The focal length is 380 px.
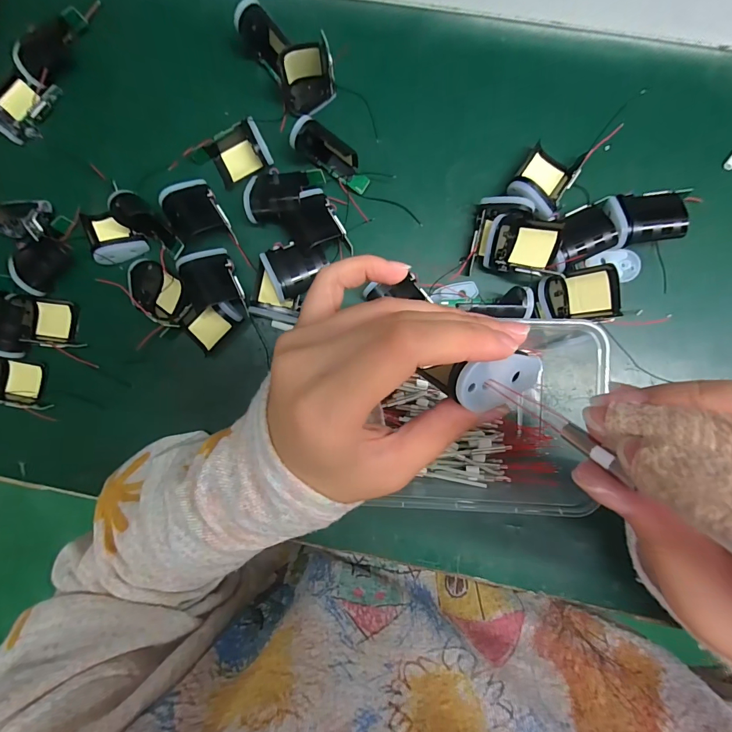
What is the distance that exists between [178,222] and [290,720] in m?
0.290

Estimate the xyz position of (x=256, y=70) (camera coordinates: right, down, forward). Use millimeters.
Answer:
(-82, -221, 287)

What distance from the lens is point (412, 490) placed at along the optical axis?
25.0 cm

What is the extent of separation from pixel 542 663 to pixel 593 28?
1.363ft

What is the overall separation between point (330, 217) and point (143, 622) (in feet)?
0.879

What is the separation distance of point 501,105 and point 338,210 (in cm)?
13.8

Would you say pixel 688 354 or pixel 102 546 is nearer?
pixel 102 546

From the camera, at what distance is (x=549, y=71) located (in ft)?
0.882

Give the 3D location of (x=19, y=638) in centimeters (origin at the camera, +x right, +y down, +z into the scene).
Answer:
(-18.9, 14.8, 20.9)

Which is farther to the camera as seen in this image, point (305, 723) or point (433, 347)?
point (305, 723)

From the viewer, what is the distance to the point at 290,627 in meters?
0.224

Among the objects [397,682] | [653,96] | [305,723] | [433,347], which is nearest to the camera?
[433,347]

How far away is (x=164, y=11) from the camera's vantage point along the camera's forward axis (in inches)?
11.36

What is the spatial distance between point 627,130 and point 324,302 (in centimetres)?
26.4

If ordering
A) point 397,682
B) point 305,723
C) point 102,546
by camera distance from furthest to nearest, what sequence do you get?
point 102,546 > point 397,682 > point 305,723

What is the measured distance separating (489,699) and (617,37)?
41.7 centimetres

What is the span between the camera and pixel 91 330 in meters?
0.291

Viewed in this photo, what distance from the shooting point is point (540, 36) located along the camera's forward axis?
26.8cm

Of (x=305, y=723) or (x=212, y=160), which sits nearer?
(x=305, y=723)

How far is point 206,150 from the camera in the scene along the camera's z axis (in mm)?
282

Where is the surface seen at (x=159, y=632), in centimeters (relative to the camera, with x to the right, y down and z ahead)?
(-11.4, 14.7, 21.1)

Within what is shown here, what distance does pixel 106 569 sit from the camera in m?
0.219

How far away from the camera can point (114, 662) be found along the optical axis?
19.1cm
